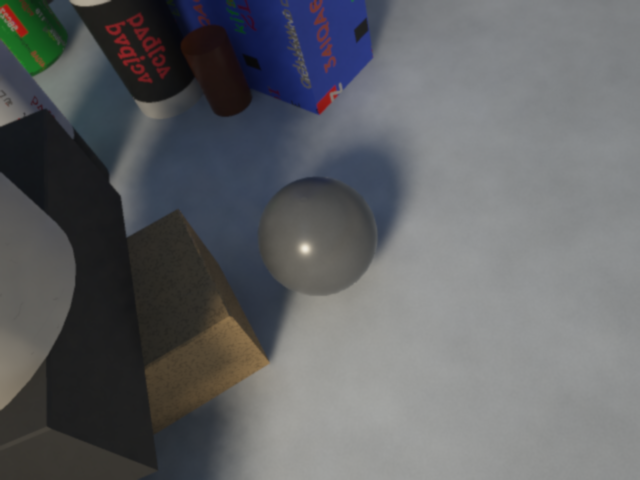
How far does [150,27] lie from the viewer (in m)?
0.313

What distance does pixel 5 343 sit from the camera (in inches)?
4.96

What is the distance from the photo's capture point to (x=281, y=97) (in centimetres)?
34.3

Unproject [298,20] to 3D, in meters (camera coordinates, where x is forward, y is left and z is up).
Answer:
(0.278, 0.012, 0.119)

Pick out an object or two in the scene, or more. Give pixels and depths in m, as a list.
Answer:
- ball (317, 236): 0.215 m

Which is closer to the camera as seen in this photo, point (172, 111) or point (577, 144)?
point (577, 144)

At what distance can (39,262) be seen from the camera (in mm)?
136

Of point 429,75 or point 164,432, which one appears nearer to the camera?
point 164,432

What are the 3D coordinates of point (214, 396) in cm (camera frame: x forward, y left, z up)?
(23.9, 4.9, -7.3)

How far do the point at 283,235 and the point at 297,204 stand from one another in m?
0.015

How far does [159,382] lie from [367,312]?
99mm

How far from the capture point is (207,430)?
232 mm

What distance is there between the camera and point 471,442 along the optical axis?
0.678 feet

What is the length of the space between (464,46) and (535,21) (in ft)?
0.161

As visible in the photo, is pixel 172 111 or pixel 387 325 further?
pixel 172 111

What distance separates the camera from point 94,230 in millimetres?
202

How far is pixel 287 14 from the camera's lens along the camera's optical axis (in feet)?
0.898

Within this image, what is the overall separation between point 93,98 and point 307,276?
0.273m
